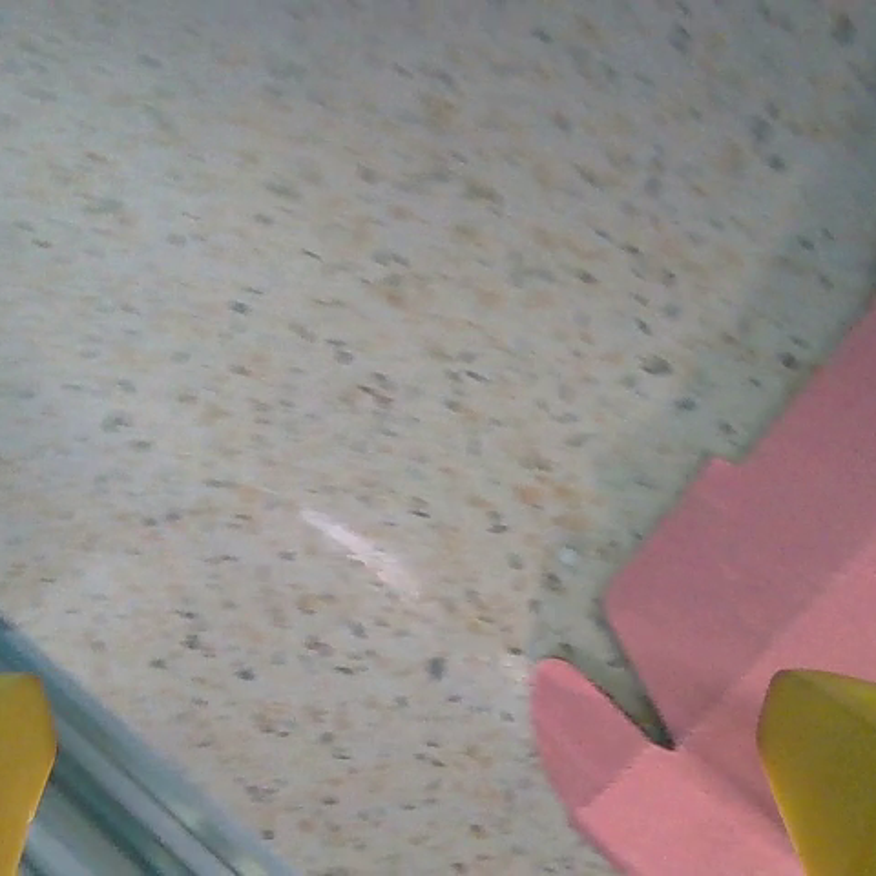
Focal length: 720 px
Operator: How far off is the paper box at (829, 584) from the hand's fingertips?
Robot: 2.9 inches
